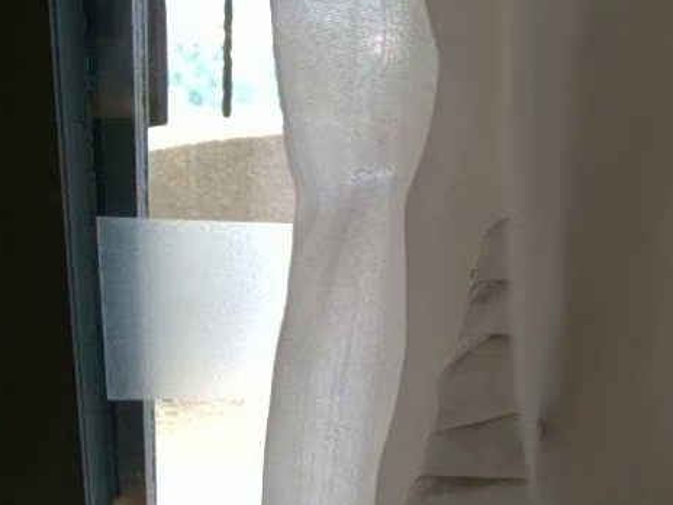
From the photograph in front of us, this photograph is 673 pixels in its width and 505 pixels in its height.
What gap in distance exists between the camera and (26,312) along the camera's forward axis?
31.7 centimetres

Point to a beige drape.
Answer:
(654, 106)

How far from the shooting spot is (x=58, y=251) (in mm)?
309

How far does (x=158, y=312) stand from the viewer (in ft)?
1.18

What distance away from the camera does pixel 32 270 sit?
1.022 ft

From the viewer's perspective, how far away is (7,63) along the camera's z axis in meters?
0.28

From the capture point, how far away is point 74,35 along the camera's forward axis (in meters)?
0.30

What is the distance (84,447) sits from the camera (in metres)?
0.35
